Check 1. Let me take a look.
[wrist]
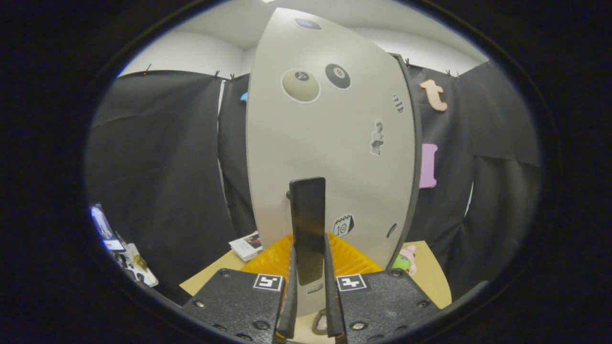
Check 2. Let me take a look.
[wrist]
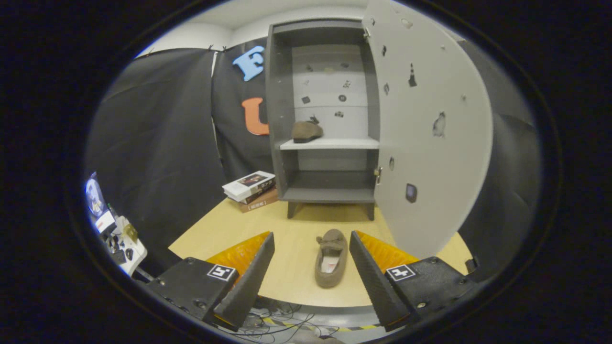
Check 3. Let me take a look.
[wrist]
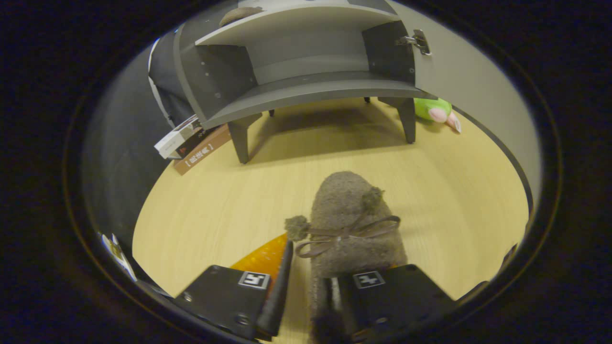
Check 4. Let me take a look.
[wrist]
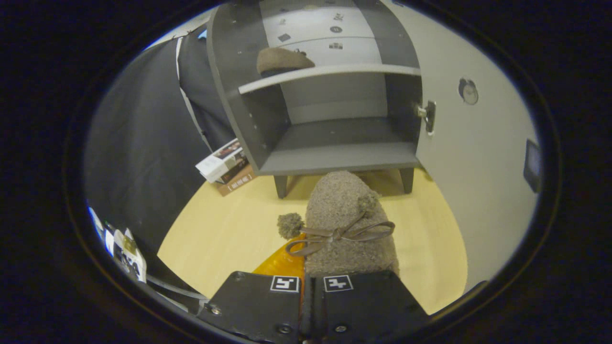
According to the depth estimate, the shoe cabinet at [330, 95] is 42 cm from the camera.
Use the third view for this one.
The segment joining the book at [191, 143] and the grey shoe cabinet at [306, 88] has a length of 32 cm.
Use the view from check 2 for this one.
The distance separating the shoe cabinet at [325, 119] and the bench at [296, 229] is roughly 53 cm.
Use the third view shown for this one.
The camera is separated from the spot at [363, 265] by 8 cm.
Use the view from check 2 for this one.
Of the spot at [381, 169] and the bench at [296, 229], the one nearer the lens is the spot at [381, 169].
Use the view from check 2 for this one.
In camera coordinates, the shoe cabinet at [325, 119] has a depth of 64 cm.
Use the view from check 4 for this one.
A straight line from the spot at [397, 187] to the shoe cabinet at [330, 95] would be 36 cm long.
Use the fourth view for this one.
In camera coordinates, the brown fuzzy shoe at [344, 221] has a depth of 12 cm.
